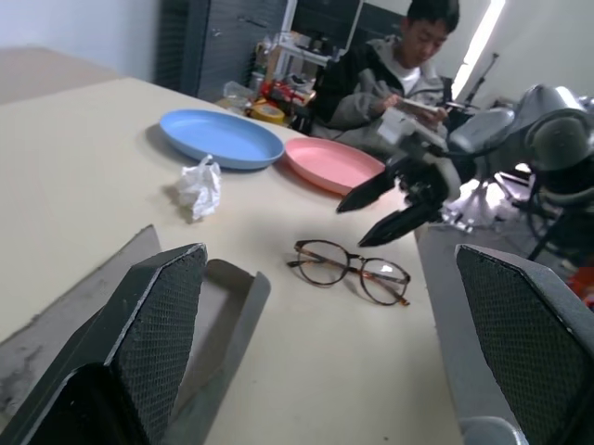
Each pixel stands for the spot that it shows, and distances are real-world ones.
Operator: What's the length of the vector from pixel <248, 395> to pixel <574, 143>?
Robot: 35.1 cm
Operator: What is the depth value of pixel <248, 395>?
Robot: 23.6 cm
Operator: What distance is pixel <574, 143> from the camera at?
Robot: 32.9 cm
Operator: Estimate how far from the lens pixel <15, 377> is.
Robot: 20.1 cm
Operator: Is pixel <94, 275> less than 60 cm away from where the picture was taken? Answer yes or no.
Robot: yes
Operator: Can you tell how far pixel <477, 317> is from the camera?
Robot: 9.1 cm
